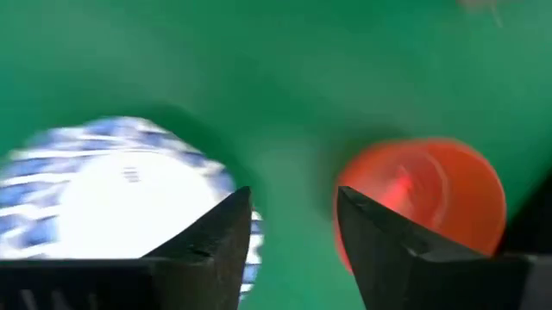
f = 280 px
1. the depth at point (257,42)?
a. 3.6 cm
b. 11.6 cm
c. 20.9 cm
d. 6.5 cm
c.
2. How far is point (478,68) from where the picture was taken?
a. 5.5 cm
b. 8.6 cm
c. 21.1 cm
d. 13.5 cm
c.
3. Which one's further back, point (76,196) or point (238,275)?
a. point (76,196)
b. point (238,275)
a.
